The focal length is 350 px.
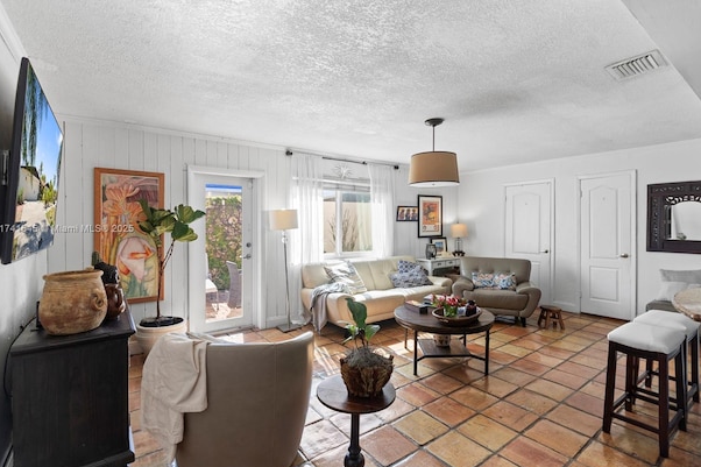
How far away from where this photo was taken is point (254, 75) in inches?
95.9

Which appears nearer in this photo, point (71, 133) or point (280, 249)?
point (71, 133)

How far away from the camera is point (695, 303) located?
5.77ft

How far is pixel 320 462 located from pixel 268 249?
294 centimetres

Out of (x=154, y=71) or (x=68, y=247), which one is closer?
(x=154, y=71)

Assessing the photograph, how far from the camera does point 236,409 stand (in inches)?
66.8

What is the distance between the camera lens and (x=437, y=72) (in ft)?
7.73

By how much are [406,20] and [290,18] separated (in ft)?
1.95

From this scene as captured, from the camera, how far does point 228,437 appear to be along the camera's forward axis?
1716 mm

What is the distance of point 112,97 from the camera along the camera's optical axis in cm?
289

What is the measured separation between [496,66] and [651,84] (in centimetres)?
132

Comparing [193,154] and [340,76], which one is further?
[193,154]

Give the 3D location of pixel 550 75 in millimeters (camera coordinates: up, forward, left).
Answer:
(1118, 2396, -1411)

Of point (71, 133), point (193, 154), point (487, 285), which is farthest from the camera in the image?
point (487, 285)

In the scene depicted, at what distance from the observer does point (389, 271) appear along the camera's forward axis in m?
5.46

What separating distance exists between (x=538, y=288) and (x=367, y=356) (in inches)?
176

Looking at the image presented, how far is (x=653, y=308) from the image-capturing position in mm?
4025

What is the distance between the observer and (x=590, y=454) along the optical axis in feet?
6.83

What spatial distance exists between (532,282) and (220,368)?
514 cm

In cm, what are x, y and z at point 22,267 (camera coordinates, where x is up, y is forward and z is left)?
(-20, 211, 196)

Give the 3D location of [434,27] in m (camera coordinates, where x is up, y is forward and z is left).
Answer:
(1.10, 1.82, -0.45)

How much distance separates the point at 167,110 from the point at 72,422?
2611 millimetres

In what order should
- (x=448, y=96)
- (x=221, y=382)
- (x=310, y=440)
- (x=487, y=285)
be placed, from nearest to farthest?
1. (x=221, y=382)
2. (x=310, y=440)
3. (x=448, y=96)
4. (x=487, y=285)
